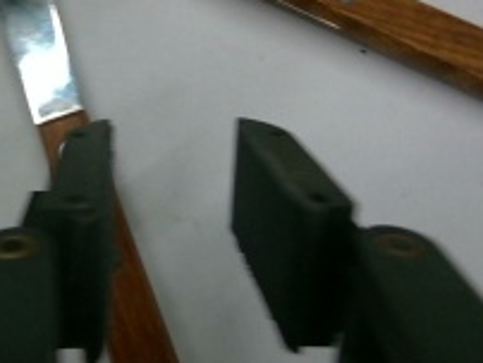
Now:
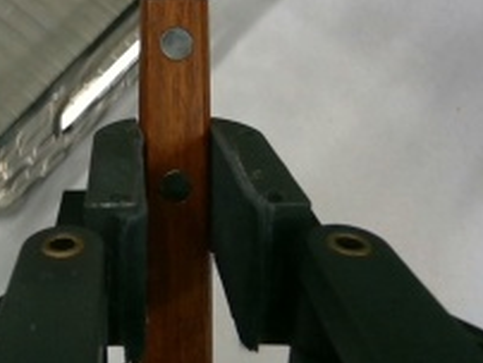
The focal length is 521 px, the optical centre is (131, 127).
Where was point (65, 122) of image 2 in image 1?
out of view
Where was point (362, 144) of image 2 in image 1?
out of view
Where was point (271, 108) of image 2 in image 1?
out of view
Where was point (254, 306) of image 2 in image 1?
on the gripper
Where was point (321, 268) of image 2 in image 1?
on the gripper
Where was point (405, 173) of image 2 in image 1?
out of view
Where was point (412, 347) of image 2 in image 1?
on the gripper
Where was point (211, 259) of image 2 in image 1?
on the gripper
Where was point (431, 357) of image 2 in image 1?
on the gripper
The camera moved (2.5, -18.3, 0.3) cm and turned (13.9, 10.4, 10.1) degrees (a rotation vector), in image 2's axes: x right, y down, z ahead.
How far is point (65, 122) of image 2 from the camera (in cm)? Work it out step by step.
In image 1: out of view, so can't triangulate
Estimated depth ≈ 18.5 cm
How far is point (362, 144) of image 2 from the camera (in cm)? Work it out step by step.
In image 1: out of view, so can't triangulate
Estimated depth ≈ 24.5 cm
